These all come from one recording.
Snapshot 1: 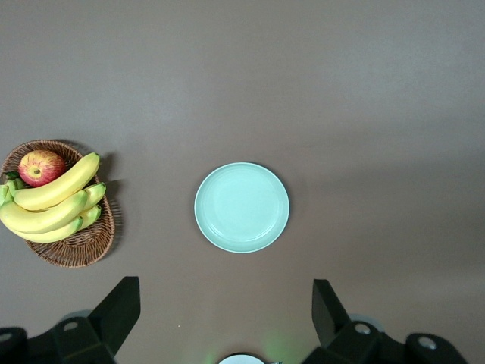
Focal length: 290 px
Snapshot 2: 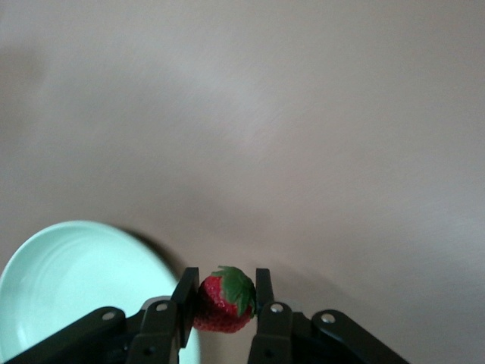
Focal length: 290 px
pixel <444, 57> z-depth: 20 centimeters
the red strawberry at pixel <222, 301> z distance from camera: 14 centimeters
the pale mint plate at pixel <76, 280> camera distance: 27 centimeters
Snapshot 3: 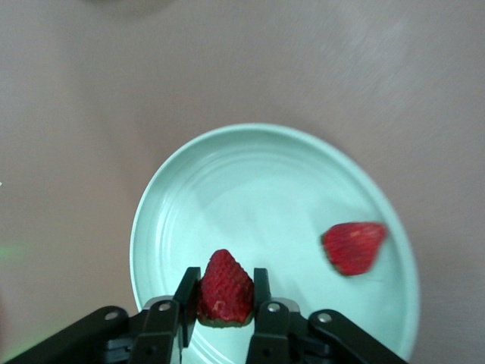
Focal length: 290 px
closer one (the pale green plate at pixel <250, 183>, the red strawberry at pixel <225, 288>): the red strawberry
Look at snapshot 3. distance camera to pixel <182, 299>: 13 centimeters
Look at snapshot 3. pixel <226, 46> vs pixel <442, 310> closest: pixel <442, 310>
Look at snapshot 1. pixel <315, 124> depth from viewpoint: 61 centimeters
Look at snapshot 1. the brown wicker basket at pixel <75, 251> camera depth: 65 centimeters
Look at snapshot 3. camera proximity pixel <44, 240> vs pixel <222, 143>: pixel <222, 143>
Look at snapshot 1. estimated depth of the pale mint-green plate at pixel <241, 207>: 64 centimeters
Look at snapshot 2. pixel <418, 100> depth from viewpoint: 20 centimeters
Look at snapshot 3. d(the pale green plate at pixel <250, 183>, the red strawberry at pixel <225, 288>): 9 centimeters
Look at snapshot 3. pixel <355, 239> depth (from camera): 17 centimeters
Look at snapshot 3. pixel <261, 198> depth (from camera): 21 centimeters
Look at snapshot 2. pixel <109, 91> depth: 26 centimeters
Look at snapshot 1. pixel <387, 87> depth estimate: 59 centimeters
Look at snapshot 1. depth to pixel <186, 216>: 65 centimeters
